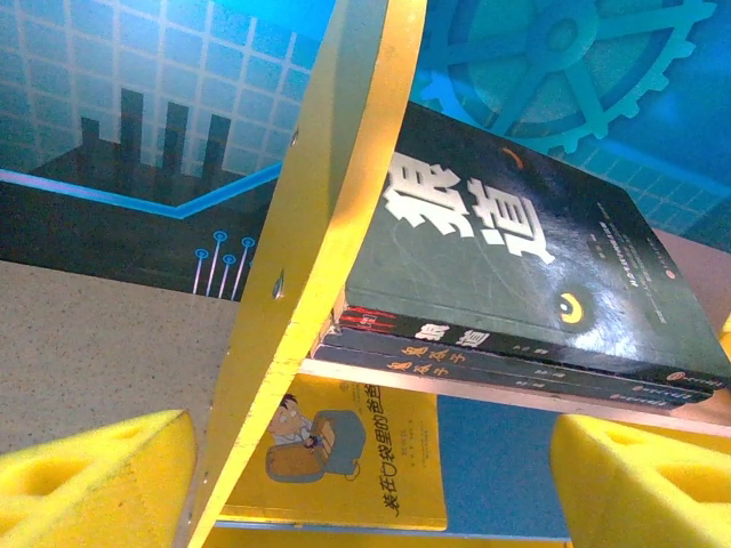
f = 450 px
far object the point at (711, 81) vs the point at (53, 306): the point at (53, 306)
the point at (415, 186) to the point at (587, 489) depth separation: 0.125 metres
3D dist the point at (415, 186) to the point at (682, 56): 0.439 metres
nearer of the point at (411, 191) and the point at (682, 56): the point at (411, 191)
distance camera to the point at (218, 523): 0.358 metres
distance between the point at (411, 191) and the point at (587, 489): 0.145 metres
